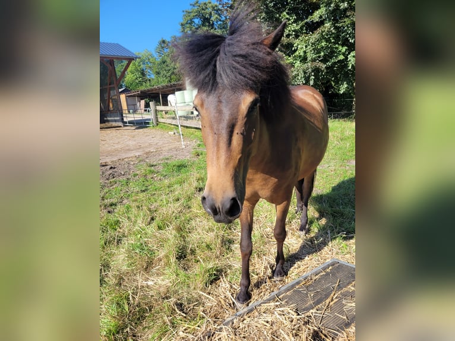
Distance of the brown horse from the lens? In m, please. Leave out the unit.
1.56
